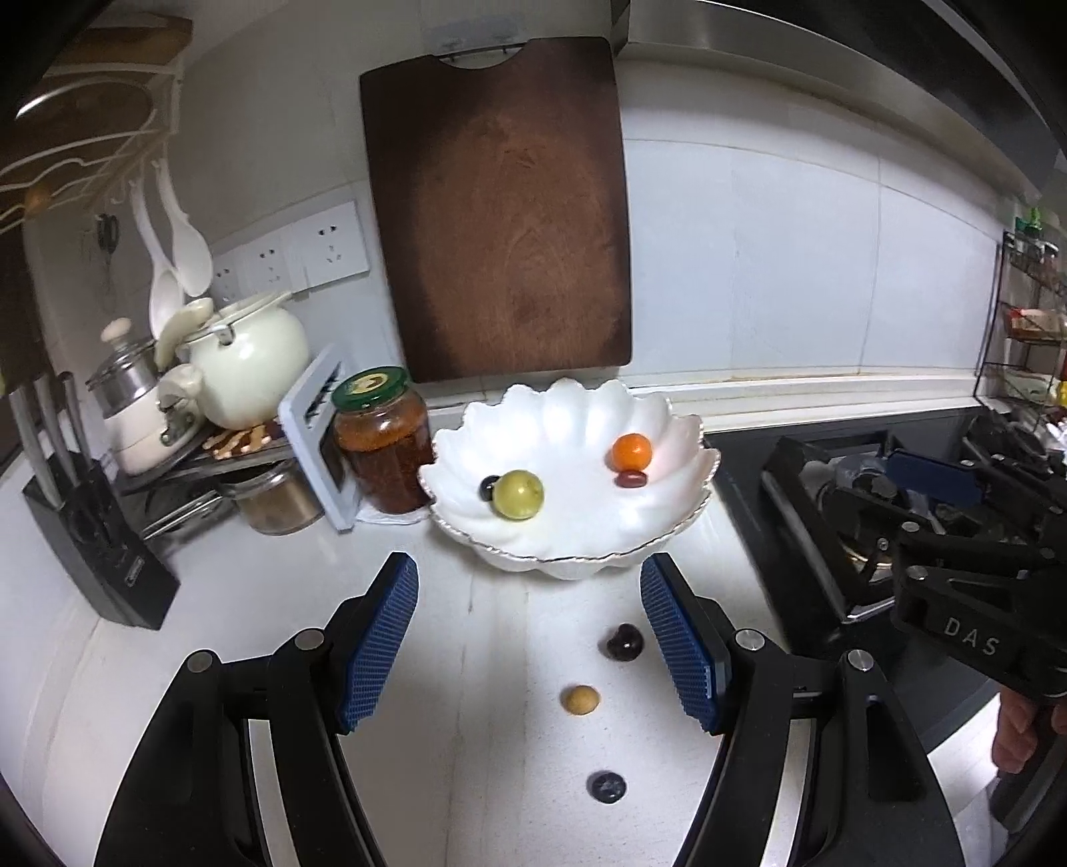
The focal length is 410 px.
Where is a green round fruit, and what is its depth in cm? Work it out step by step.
Pixel: (517, 494)
Edges: (492, 495), (543, 495)
Size in the image = 543 - 492 = 51 px
Physical size ≈ 4.8 cm
Depth = focal length · physical size / size in the image = 410 · 4.8 / 51 = 38.6 cm
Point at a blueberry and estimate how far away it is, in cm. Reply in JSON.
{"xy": [605, 785], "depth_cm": 18.9}
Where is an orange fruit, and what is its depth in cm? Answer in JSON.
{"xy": [629, 452], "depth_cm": 42.1}
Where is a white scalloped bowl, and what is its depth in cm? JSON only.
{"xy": [674, 427], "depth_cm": 42.6}
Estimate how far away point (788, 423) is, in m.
0.49
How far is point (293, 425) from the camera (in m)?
0.33
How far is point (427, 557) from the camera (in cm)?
38.6
